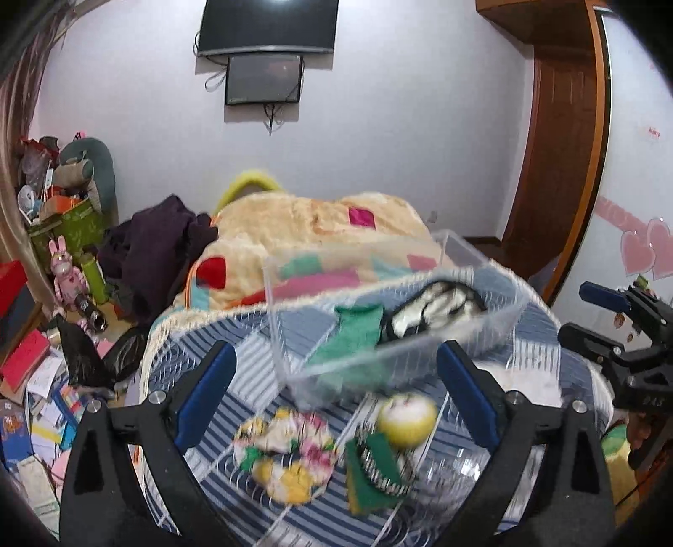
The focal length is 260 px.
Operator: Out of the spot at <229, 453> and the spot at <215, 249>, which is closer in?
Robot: The spot at <229, 453>.
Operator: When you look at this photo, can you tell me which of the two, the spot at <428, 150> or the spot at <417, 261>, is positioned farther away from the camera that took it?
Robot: The spot at <428, 150>.
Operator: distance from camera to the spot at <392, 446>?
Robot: 16.7 cm.
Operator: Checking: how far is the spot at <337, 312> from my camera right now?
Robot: 28.7 cm.
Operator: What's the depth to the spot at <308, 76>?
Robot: 111.9 cm.
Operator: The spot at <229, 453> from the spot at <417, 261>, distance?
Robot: 33.2 cm.
